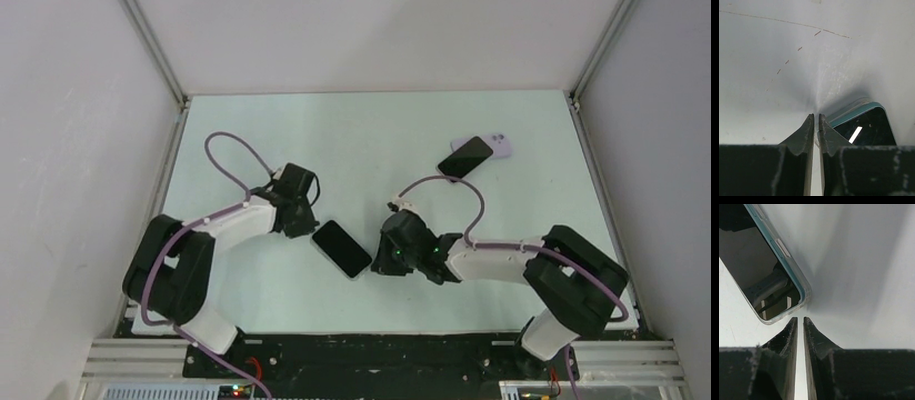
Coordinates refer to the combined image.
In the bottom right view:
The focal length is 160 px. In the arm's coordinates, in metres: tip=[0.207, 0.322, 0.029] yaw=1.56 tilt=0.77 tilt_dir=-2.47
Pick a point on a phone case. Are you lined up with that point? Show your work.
Phone case: pixel (806, 292)
Spot straight below the gripper: (807, 316)
Offset right in the image ≈ 0.003 m
Offset up in the image ≈ 0.027 m
Image right, in the arm's axes = (cos(yaw), sin(yaw)) = (cos(1.56), sin(1.56)) = (0.011, 1.000)
Image up, in the arm's axes = (-sin(yaw), cos(yaw)) = (-1.000, 0.011)
Move = offset right × image right + offset up × image up = 0.003 × (0.011, 1.000) + 0.027 × (-1.000, 0.011) = (-0.027, 0.003) m
Target = tip + move = (0.207, 0.322) + (-0.027, 0.003) = (0.180, 0.325) m
Length of the move = √((-0.027)² + 0.003²) = 0.027 m
Lined up (within 0.02 m)? 0.027 ≥ 0.02, so no
